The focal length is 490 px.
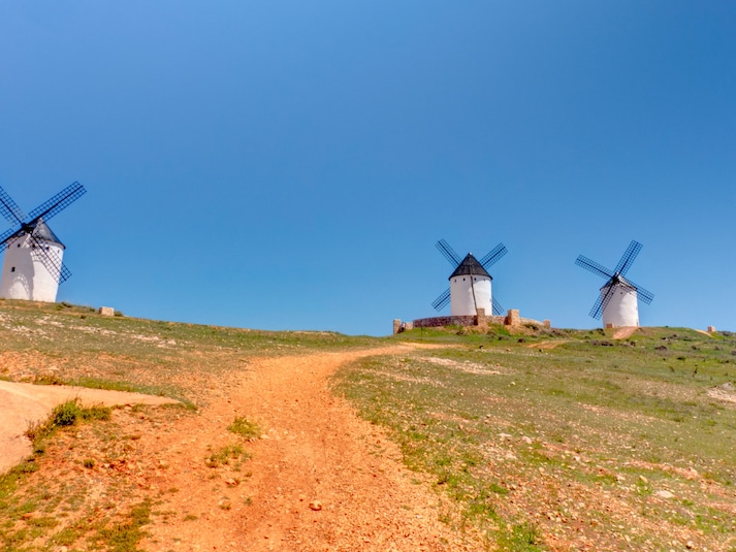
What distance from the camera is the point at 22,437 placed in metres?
12.5

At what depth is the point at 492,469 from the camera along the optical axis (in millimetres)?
13938

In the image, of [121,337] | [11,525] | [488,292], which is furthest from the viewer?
[488,292]

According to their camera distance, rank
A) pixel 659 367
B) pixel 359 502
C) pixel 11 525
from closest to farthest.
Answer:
pixel 11 525
pixel 359 502
pixel 659 367

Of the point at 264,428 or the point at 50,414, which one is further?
the point at 264,428

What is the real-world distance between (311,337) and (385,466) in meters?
32.6

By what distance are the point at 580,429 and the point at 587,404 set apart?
6215mm

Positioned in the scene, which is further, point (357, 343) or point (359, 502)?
point (357, 343)

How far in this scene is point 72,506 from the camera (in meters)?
10.4

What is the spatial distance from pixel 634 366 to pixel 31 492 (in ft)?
135

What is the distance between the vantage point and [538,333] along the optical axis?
62.4 m

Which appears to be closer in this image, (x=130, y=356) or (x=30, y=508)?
(x=30, y=508)

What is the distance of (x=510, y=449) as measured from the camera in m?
15.9

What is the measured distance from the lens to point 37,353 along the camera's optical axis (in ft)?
74.9

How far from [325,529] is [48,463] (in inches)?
269

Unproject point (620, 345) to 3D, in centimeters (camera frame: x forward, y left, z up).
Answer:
(5454, -2888, -793)

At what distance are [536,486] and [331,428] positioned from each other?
6971mm

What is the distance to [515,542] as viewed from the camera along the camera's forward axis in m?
10.2

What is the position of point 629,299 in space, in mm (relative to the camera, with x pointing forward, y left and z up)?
(73328, -40180, -3710)

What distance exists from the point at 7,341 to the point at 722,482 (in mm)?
30647

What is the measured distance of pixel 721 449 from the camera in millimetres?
18838

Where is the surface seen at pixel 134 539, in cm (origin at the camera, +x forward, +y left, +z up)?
(947, 436, -495)

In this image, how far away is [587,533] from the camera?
10.9 m
